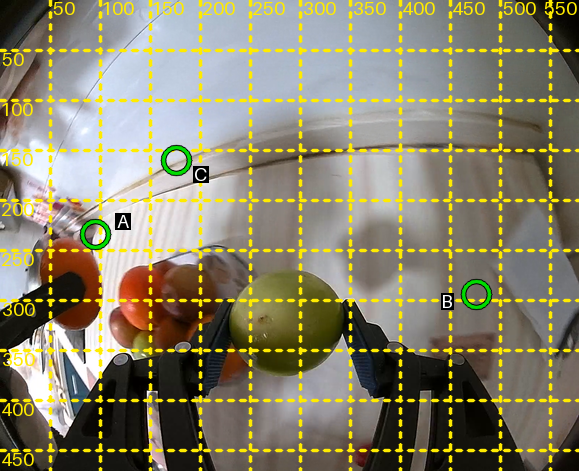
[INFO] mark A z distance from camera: 19in.
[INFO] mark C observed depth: 11in.
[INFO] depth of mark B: 6in.
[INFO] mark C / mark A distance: 18in.
